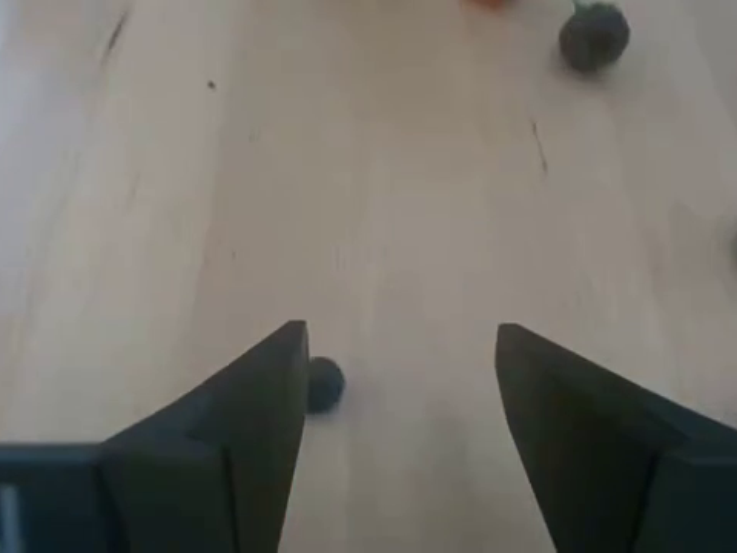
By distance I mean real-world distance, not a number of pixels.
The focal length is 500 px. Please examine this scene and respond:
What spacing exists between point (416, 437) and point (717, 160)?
147 mm

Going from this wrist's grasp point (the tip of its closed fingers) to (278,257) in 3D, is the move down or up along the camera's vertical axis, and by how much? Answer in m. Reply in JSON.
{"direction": "up", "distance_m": 0.025}

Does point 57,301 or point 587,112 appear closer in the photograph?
point 57,301

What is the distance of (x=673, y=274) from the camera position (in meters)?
0.159

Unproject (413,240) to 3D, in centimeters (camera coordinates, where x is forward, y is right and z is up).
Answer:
(16.1, 1.4, 1.1)

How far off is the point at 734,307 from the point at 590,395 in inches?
4.45

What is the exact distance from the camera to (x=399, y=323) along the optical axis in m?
0.148

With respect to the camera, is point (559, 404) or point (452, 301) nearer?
point (559, 404)

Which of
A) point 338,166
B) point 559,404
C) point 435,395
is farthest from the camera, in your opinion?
point 338,166

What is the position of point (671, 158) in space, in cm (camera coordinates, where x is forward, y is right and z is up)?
(18.1, 10.7, 4.2)

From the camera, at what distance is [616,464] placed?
66mm

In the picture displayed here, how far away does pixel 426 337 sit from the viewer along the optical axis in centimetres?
14.6

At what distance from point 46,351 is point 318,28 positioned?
0.156m

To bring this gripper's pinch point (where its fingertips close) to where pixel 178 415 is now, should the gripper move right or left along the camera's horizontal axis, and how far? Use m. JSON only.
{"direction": "left", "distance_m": 0.033}

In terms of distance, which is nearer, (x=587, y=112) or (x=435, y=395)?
(x=435, y=395)

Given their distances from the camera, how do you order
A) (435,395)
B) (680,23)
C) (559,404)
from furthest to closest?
1. (680,23)
2. (435,395)
3. (559,404)

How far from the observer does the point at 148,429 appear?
63mm

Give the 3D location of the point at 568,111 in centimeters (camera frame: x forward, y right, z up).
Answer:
(18.9, 7.4, 6.1)

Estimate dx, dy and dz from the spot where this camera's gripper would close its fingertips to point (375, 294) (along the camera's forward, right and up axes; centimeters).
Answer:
(4.2, -0.5, 1.4)

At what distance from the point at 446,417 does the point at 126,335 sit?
9.3 centimetres

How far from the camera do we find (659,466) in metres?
0.059

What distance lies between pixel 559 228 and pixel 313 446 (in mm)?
103

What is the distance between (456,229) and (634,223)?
0.059 metres

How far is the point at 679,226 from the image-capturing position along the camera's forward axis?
168 mm

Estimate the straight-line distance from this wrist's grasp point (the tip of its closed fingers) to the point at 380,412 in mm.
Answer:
32

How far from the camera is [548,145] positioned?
181mm

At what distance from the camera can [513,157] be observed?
178 millimetres
